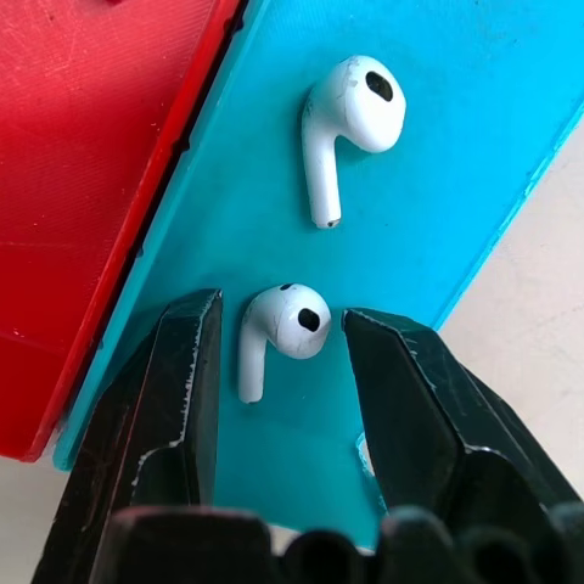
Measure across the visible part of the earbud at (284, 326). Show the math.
Actual span ≈ 2.3 cm
Endpoints: (238, 363), (321, 297)
Apparent span = √((321 - 238)² + (363 - 297)²) = 106 px
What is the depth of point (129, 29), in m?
0.083
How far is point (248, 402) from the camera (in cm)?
10.6
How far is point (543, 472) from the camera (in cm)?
6.0
